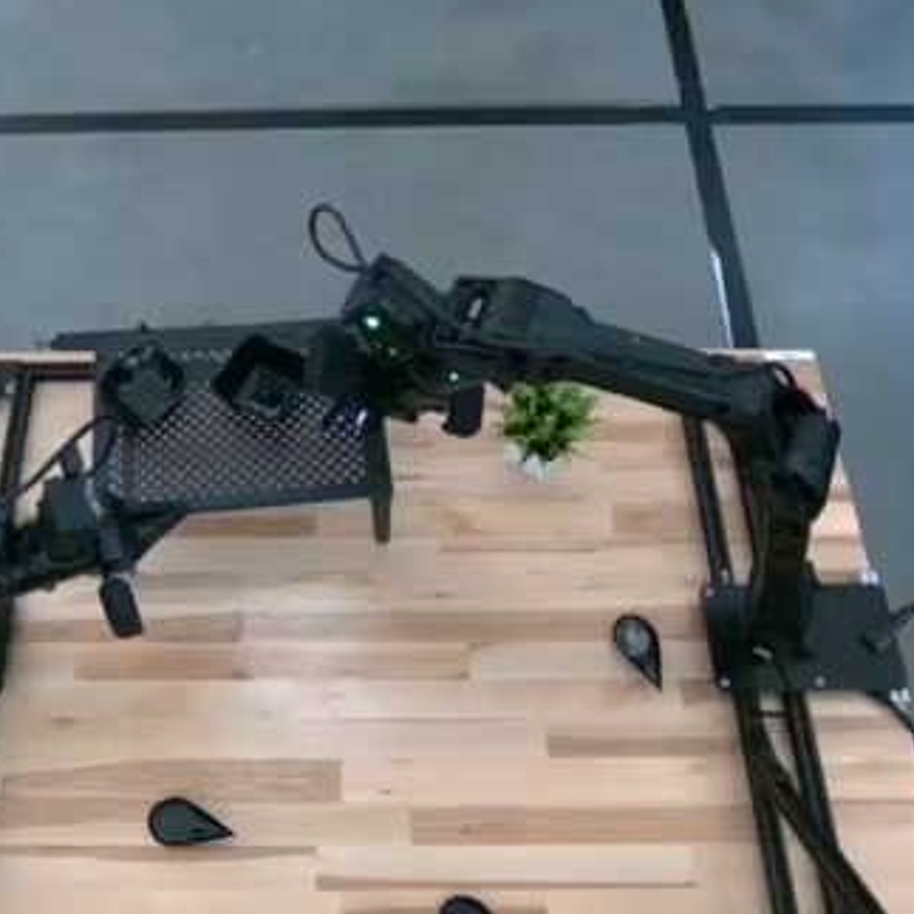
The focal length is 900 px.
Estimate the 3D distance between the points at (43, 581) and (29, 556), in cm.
2.8
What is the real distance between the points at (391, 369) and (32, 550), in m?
0.357
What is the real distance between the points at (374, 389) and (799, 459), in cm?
36.5
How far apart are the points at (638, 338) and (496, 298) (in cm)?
11.2
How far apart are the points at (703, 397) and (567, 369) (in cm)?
10.2
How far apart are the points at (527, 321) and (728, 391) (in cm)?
15.6
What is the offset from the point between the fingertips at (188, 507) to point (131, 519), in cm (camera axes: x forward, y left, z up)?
-1.1, 5.1, -1.0
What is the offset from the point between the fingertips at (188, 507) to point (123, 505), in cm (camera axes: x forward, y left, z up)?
-2.8, 5.5, 0.3
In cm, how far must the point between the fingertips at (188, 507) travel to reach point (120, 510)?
6.5
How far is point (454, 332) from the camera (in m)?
0.723
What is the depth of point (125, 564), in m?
0.817
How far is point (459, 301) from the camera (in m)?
0.731
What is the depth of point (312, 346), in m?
0.829
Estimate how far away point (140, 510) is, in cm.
83.1
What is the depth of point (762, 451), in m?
0.681
